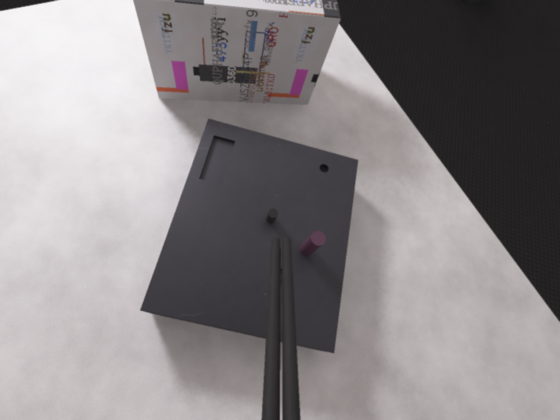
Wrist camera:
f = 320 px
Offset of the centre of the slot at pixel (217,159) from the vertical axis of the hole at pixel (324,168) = 0.091 metres
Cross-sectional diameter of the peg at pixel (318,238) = 0.010 metres
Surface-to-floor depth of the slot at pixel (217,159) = 0.003 metres
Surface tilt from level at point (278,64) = 90°
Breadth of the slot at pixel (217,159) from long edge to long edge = 0.018 metres
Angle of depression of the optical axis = 67°
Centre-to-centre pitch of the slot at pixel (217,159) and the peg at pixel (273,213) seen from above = 0.066 metres
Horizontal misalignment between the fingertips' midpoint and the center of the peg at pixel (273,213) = 0.051 metres
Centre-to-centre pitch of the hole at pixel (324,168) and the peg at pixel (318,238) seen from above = 0.075 metres
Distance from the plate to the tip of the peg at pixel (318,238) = 0.033 metres
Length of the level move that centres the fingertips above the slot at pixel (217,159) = 0.105 metres
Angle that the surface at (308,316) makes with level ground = 0°
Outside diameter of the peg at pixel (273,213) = 0.007 metres
